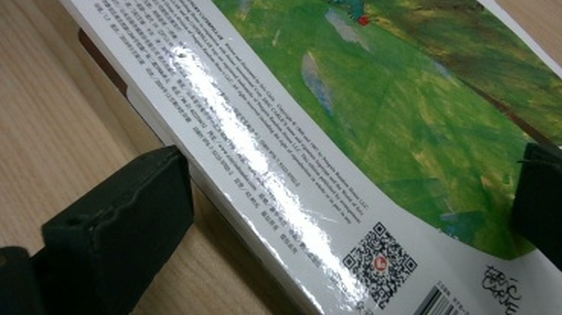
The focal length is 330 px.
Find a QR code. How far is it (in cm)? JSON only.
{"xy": [378, 260], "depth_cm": 7.3}
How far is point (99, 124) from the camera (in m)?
0.107
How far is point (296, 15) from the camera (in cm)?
9.9
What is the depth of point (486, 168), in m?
0.092
